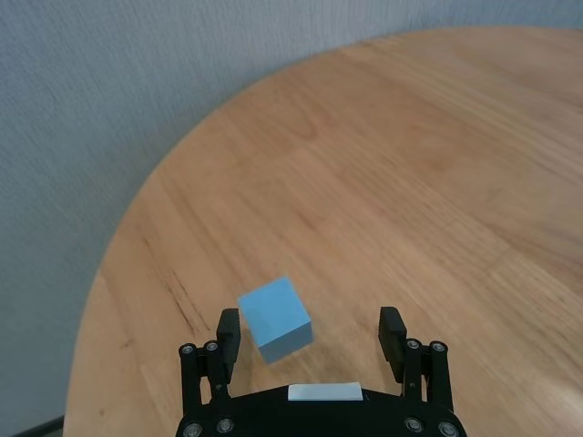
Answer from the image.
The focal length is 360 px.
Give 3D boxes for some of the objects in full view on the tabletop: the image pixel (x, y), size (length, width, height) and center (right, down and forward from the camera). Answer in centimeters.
blue cube: [279, 323]; [3.1, 2.9, 3.1]; [-0.7, 5.8, 19.6] cm

